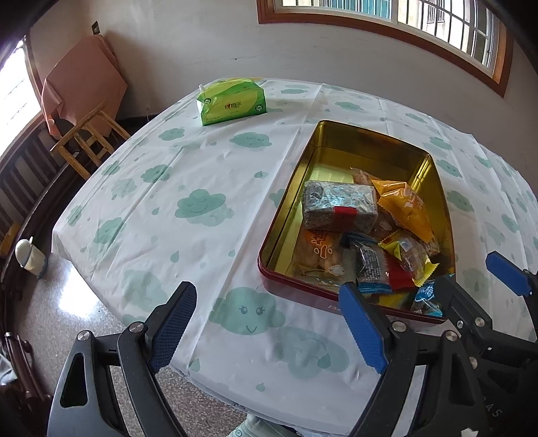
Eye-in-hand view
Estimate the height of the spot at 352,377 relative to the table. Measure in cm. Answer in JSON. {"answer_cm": 0.0}
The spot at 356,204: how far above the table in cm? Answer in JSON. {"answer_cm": 6.5}
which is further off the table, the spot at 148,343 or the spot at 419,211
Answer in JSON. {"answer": "spot at 148,343"}
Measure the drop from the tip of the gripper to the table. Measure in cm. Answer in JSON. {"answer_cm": 5.9}
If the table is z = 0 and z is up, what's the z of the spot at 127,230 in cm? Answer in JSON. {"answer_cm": 0.0}
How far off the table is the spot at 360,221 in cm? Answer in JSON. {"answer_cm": 5.6}
